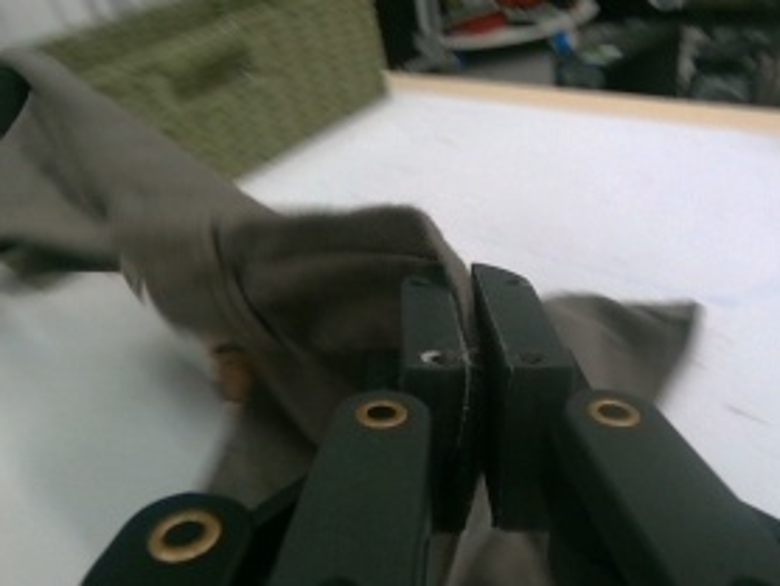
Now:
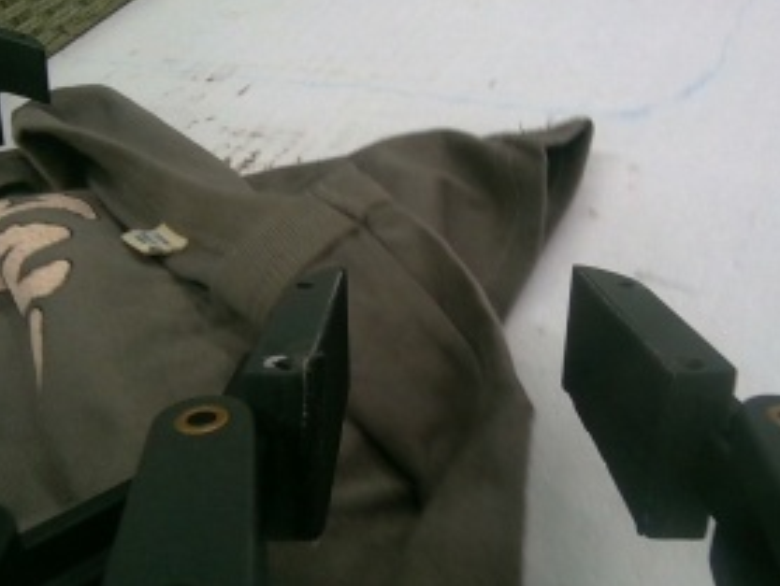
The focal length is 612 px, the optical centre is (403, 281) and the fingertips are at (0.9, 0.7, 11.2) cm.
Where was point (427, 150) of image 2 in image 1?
[586, 308]
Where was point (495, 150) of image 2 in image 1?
[632, 312]
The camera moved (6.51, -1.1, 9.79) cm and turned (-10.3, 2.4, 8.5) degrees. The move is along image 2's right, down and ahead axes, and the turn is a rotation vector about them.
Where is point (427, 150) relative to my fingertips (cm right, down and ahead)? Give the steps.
Same point in image 1: (586, 308)
Lens distortion: small
Corrected for the turn = (586, 308) rotated by (10.3, -2.4, -8.5) degrees = (554, 173)
Shift in x = 554 - 427 = 127 px
Pixels from centre = 554 - 403 = 151 px
Depth = (focal length * move right - pixels from centre * move ahead) / shift = (612 * 6.51 - 151 * 9.79) / 127 = (3984.12 - 1478.29) / 127 = 2505.83 / 127 = 19.7 cm
Right of the camera = (x - centre x) * depth / focal length = (427 - 403) * 19.7 / 612 = 0.8 cm
Down from the camera = (y - centre y) * depth / focal length = (150 - 281) * 19.7 / 612 = -4.2 cm
Offset = (right, down, depth) - fingertips = (0.8, -4.2, 19.7) - (0.9, 0.7, 11.2) = (-0.1, -4.9, 8.5) cm
Would closing now pinch that exact spot? no
